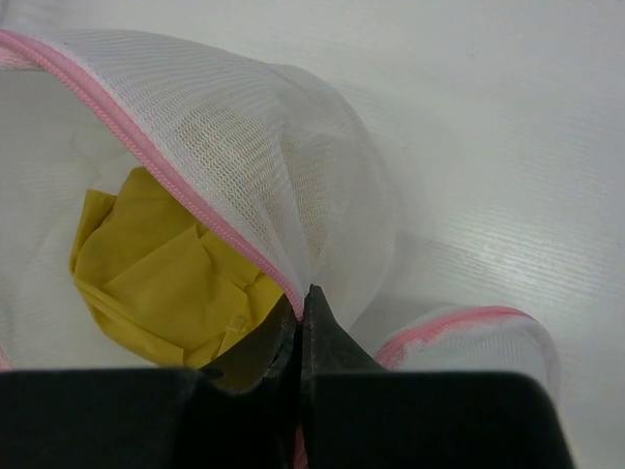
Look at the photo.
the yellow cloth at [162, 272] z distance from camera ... 8.5 in
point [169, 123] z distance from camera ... 4.1 in
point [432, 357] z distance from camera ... 8.7 in
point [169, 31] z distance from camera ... 11.4 in
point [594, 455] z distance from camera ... 8.1 in
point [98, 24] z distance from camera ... 12.0 in
